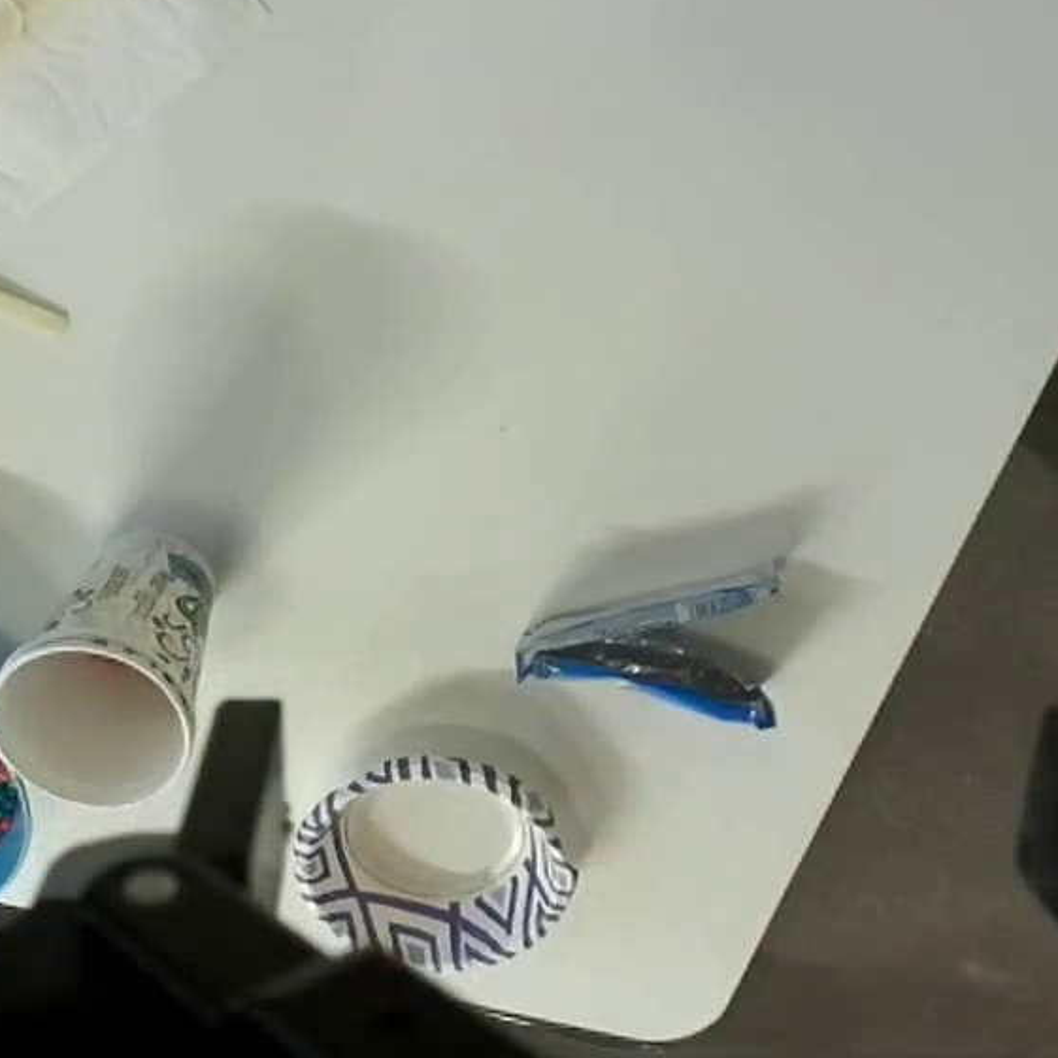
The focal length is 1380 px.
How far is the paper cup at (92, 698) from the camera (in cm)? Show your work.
Actual size: about 12.8 cm
Edges: (77, 801), (117, 538)
Size in pixels = sqrt((117 - 77)^2 + (801 - 538)^2) = 266 px
Distance from the camera = focal length * actual size / size in pixels = 1380 * 12.8 / 266 = 66.4 cm
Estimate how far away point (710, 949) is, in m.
0.801
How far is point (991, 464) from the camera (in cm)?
62.1
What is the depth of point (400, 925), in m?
0.782
